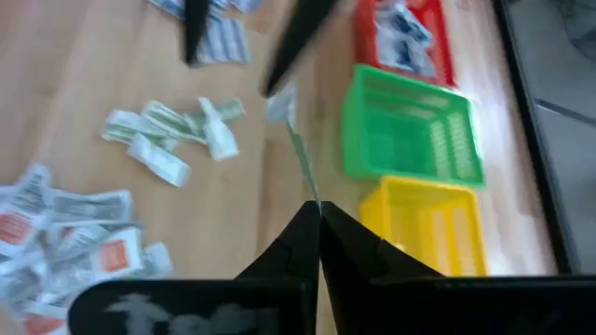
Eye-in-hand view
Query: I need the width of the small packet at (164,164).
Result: approx. 0.020 m
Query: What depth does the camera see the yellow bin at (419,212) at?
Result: approx. 0.337 m
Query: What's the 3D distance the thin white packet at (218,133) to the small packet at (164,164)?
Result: approx. 0.055 m
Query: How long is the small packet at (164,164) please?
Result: approx. 0.053 m
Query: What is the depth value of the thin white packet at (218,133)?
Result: approx. 0.280 m
